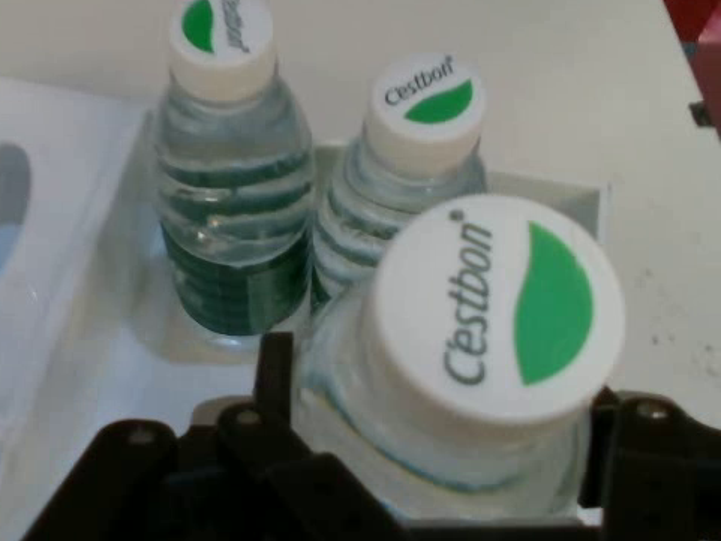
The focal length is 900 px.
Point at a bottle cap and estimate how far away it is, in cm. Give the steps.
Position in the image: (222, 62)
Opposite edges: (170, 52), (273, 40)
Size in the image = sqrt((273 - 170)^2 + (52 - 40)^2) = 104 px
Physical size: about 3.0 cm
Depth = focal length * physical size / size in the image = 900 * 3.0 / 104 = 26.0 cm
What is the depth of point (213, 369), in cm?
41.3
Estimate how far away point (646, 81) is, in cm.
48.7
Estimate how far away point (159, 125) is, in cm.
30.1
